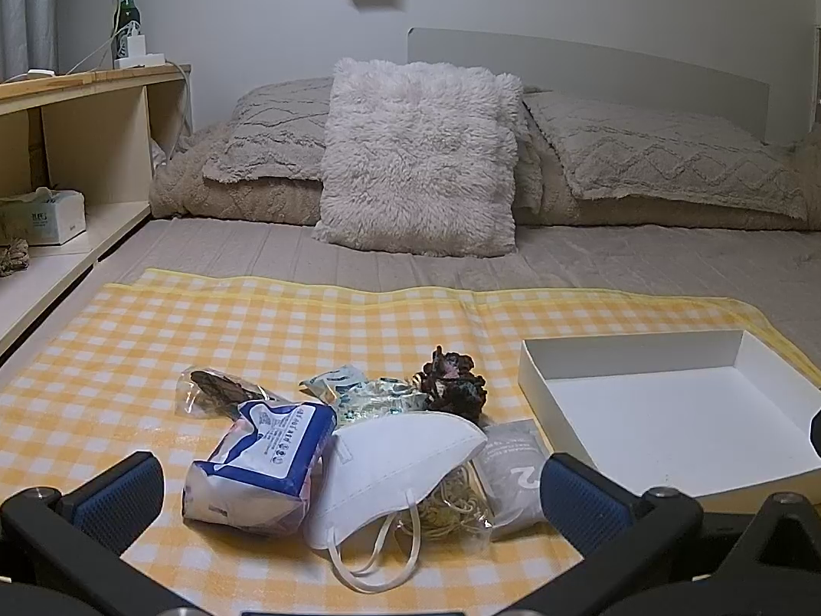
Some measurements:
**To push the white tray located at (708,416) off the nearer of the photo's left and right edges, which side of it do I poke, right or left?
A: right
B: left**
B

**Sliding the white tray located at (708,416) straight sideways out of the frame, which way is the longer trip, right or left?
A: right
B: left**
B

